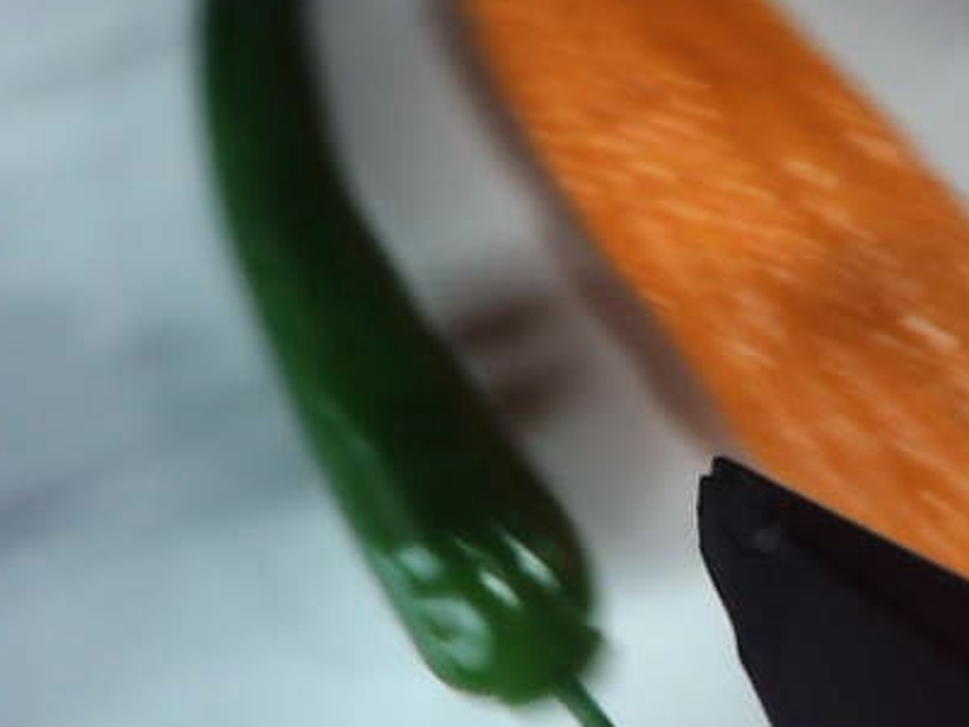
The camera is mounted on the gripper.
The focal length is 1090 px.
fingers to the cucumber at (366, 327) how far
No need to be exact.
approx. 4 centimetres
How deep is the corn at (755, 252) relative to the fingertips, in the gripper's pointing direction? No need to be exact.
approx. 3 centimetres
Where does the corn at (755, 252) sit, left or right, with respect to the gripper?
right
